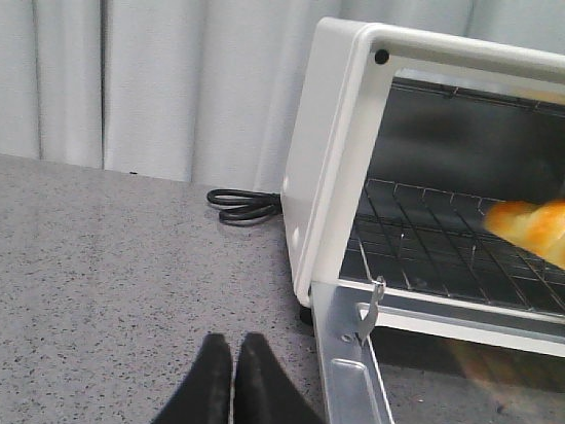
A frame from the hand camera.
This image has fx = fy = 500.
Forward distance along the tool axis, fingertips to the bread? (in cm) 21.8 cm
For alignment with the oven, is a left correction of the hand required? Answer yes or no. No
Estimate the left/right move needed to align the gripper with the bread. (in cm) 20.1 cm to the right
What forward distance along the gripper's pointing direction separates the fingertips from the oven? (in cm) 39.3 cm
